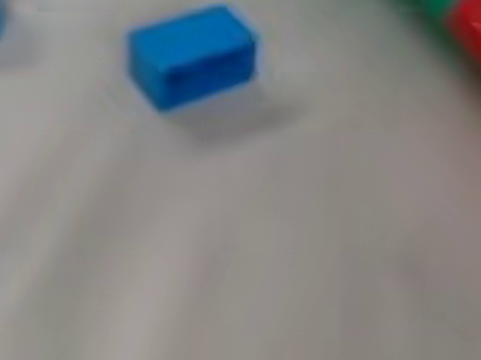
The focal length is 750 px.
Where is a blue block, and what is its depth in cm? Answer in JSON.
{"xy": [200, 53], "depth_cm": 20.6}
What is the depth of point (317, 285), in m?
0.174
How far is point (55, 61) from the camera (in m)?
0.220
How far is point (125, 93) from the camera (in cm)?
21.4
